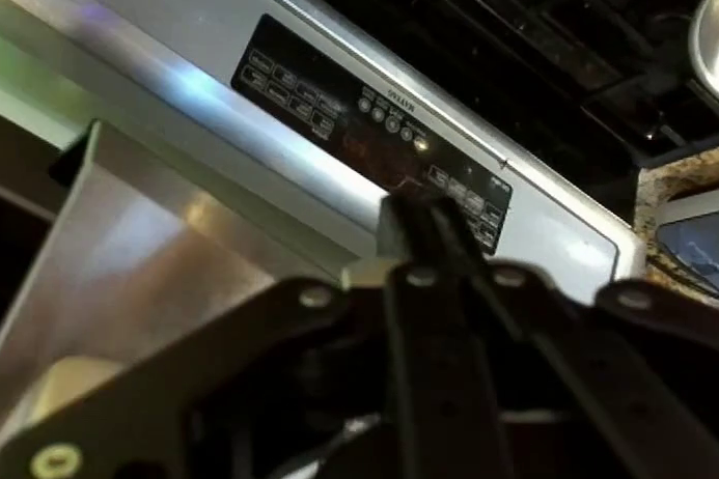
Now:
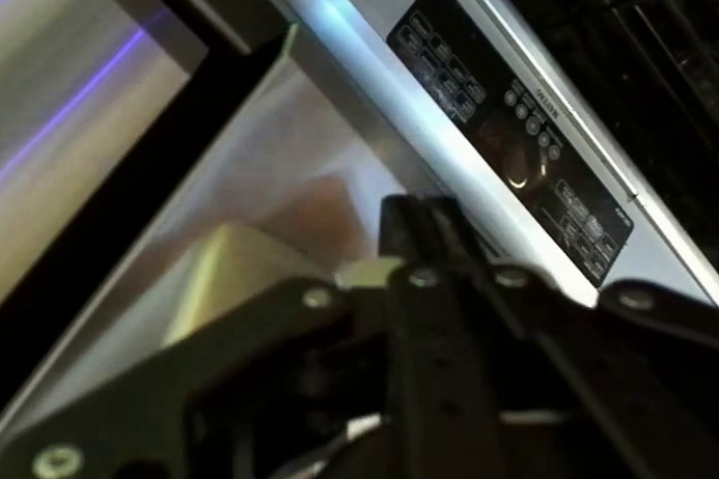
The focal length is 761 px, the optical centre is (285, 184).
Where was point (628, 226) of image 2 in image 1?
[507, 191]
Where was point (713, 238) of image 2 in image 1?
[597, 176]
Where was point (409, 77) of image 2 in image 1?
[261, 113]
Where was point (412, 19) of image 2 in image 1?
[251, 58]
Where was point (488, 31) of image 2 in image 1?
[328, 50]
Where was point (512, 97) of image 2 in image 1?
[365, 104]
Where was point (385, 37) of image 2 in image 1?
[229, 83]
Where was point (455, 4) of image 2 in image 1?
[290, 33]
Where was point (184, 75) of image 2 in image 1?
out of view
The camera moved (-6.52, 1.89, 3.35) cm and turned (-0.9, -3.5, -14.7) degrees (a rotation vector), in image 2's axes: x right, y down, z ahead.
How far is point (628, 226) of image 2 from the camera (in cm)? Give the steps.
Match in image 1: (507, 191)
Lens distortion: small
Without the rotation = (507, 191) rotated by (0.9, 3.5, 14.7) degrees = (550, 242)
Disparity in x = 550 - 628 = -78 px
Pixels from centre = 550 - 285 = 265 px
Depth = (focal length * move right - pixels from centre * move ahead) / disparity = (761 * (-6.52) - 265 * 3.35) / (-78) = (-4961.72 - 887.75) / (-78) = -5849.47 / (-78) = 75.0 cm
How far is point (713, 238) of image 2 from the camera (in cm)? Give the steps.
Match in image 1: (597, 176)
Lens distortion: small
Without the rotation = (597, 176) rotated by (0.9, 3.5, 14.7) degrees = (645, 251)
Disparity in x = 645 - 713 = -68 px
Pixels from centre = 645 - 285 = 360 px
Depth = (focal length * move right - pixels from centre * move ahead) / disparity = (761 * (-6.52) - 360 * 3.35) / (-68) = (-4961.72 - 1206) / (-68) = -6167.72 / (-68) = 90.7 cm
